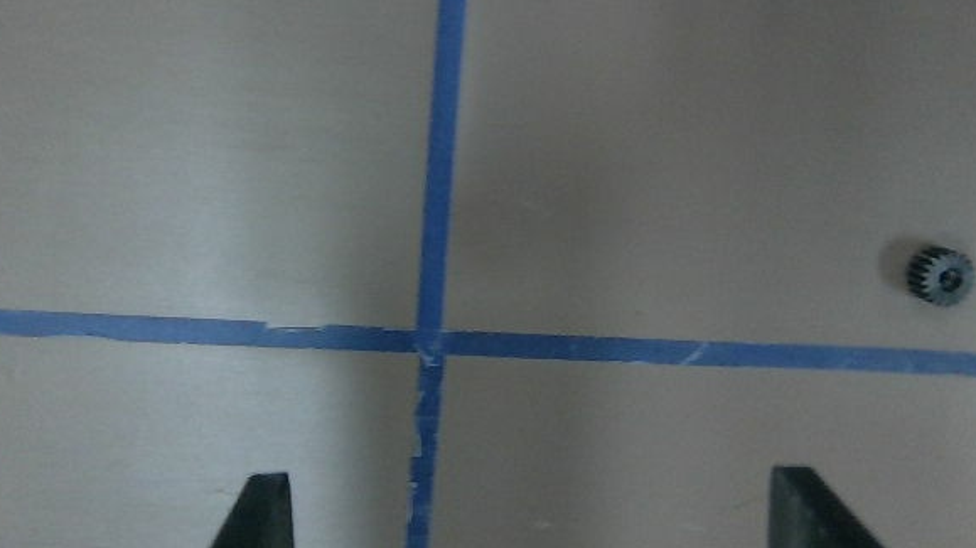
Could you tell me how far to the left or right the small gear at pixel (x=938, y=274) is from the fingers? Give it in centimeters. Approximately 16.9 cm right.
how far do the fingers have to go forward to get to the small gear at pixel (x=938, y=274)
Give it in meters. Roughly 0.145 m ahead of the tips.
